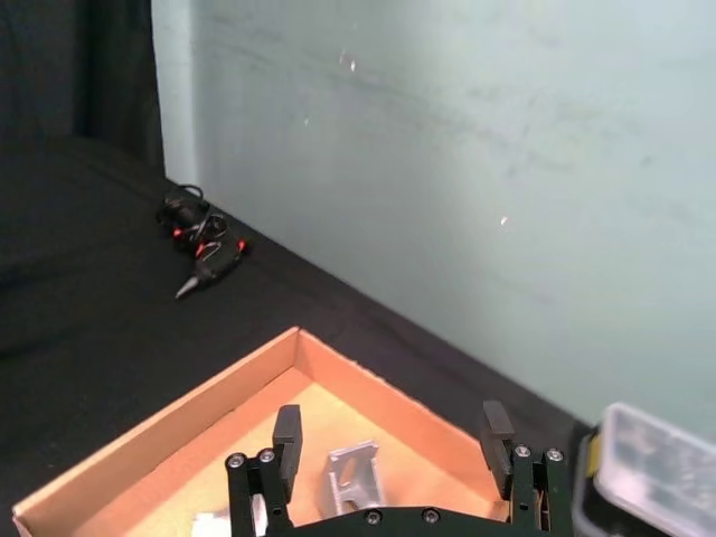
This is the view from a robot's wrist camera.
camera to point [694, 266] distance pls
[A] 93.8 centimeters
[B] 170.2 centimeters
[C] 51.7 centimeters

[C]

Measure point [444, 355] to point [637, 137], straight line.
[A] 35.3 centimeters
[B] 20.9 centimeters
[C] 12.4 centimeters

[A]

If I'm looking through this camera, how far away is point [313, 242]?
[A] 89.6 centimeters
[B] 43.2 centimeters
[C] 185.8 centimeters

[A]

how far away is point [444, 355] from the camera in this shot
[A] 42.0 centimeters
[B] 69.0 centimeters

[A]

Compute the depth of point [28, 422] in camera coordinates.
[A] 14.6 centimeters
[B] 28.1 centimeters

[B]

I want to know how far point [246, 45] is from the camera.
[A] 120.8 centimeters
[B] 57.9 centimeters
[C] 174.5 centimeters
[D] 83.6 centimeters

[D]

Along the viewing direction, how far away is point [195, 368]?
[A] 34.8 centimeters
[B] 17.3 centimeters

[A]

